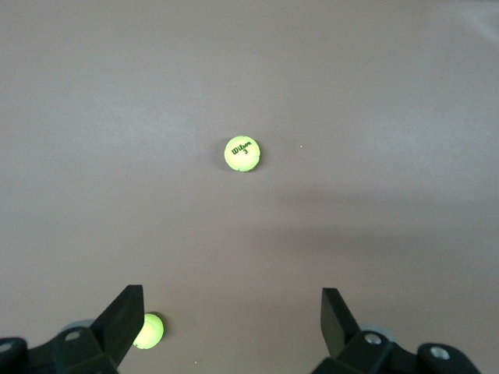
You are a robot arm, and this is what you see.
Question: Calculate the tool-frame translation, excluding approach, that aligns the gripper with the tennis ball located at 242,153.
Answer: It's 0.009 m to the left and 0.095 m up.

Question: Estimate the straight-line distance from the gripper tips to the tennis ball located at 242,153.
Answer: Estimated at 0.424 m.

